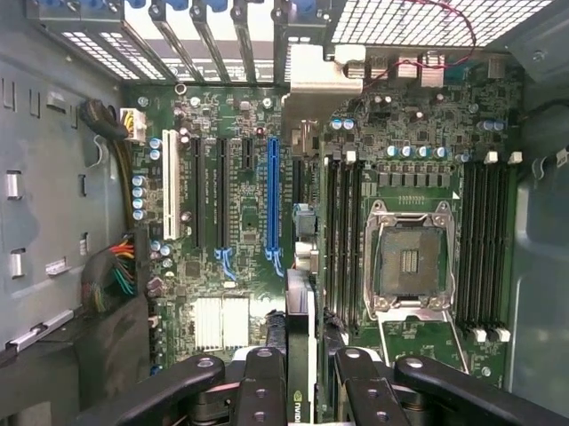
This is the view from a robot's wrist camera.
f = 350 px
Q: what's the gap in depth from the gpu located at (299, 337) to the motherboard located at (418, 124)
A: 6.3 inches
Q: How far back from the lens is the surface at (347, 164)?
A: 11.1 inches
Q: How far is the surface at (52, 377) located from the motherboard located at (418, 124)?
A: 11.7 inches
Q: For my depth test, please say which of the surface at (389, 240) and the surface at (215, 54) is the farther object.
A: The surface at (389, 240)
Q: Judging from the image, how far is the gpu located at (299, 337) from the open processor socket located at (409, 257)?
A: 7.7 inches
